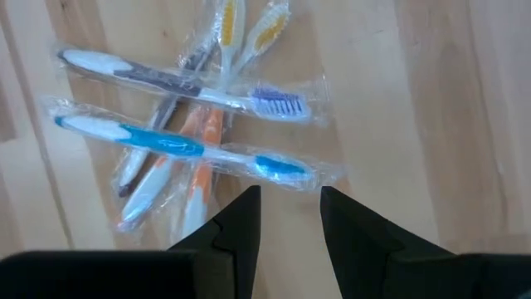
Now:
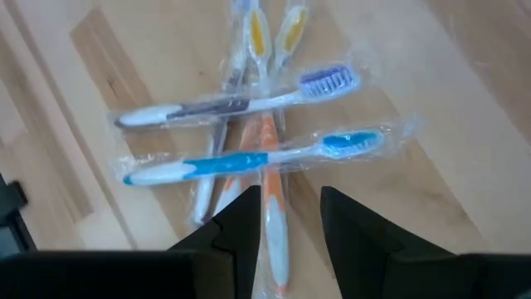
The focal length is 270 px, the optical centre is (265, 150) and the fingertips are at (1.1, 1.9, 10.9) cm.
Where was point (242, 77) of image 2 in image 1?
[203, 61]
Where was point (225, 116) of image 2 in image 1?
[174, 95]
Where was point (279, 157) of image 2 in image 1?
[213, 155]
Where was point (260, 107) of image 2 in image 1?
[211, 99]
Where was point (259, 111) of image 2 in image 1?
[210, 102]
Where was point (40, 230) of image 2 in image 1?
out of view
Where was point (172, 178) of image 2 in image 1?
[105, 137]
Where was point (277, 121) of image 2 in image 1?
[226, 117]
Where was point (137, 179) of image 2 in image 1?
[69, 125]
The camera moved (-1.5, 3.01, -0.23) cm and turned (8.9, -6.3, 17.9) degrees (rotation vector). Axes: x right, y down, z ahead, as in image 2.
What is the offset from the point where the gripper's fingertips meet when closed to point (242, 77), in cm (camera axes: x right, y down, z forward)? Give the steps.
In image 1: (203, 61)
Lens distortion: small
Corrected for the turn = (203, 61) rotated by (-8.9, 6.3, -17.9) degrees = (218, 124)
Parallax in y = 124 - 77 = 47 px
Pixels from centre = 124 - 150 = -26 px
Depth = (focal length × move down - pixels from centre × move ahead) / parallax = (270 × 3.01 - (-26) × (-0.23)) / 47 = (812.7 - 5.98) / 47 = 806.72 / 47 = 17.2 cm
Right of the camera = (x - centre x) × depth / focal length = (242 - 265) × 17.2 / 270 = -1.5 cm
Down from the camera = (y - centre y) × depth / focal length = (77 - 150) × 17.2 / 270 = -4.7 cm
Offset = (right, down, depth) - fingertips = (-1.5, -4.7, 17.2) - (1.1, 1.9, 10.9) = (-2.6, -6.6, 6.3) cm
Between the fingers? no
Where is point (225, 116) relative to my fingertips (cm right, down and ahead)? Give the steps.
In image 1: (174, 95)
Lens distortion: small
Corrected for the turn = (174, 95) rotated by (-8.9, 6.3, -17.9) degrees = (201, 163)
Parallax in y = 163 - 116 = 47 px
Pixels from centre = 163 - 150 = 13 px
Depth = (focal length × move down - pixels from centre × move ahead) / parallax = (270 × 3.01 - 13 × (-0.23)) / 47 = (812.7 - (-2.99)) / 47 = 815.69 / 47 = 17.4 cm
Right of the camera = (x - centre x) × depth / focal length = (225 - 265) × 17.4 / 270 = -2.6 cm
Down from the camera = (y - centre y) × depth / focal length = (116 - 150) × 17.4 / 270 = -2.2 cm
Offset = (right, down, depth) - fingertips = (-2.6, -2.2, 17.4) - (1.1, 1.9, 10.9) = (-3.7, -4.1, 6.5) cm
Between the fingers? no
